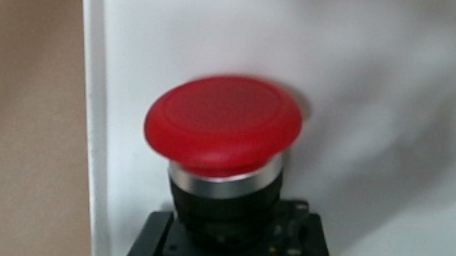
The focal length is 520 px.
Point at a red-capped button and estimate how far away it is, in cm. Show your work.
Location: (219, 127)
Edge pixels: (144, 126), (300, 126)
Size in the image = 300 − 144 = 156 px
Physical size ≈ 3.9 cm
Distance from the camera = focal length × physical size / size in the image = 520 × 3.9 / 156 = 13.0 cm
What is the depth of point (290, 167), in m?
0.16
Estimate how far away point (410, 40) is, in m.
0.14
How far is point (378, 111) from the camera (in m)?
0.15
